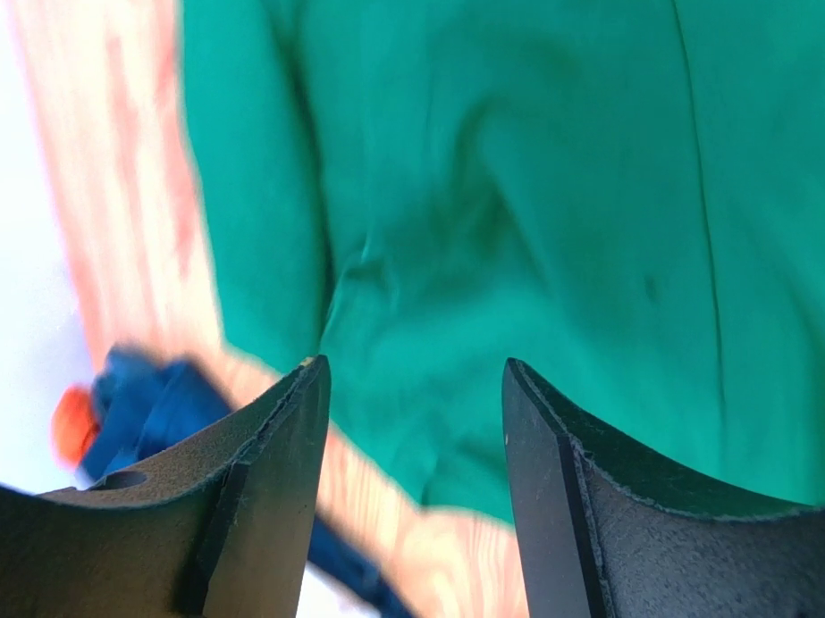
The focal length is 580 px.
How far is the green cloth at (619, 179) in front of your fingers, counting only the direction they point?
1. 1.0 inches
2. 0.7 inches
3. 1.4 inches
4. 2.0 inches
4
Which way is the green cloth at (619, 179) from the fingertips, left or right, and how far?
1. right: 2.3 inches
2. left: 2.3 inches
1
